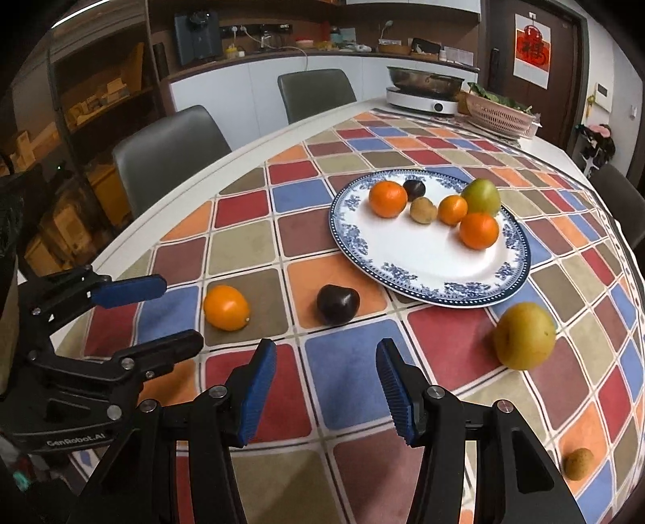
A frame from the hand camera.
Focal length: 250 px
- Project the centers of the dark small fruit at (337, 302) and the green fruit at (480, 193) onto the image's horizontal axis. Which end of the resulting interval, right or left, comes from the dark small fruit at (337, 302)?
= left
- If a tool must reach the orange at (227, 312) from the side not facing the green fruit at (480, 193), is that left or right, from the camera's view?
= left
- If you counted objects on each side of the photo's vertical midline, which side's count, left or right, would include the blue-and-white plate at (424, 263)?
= right
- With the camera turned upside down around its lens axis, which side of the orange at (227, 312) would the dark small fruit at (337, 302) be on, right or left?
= left
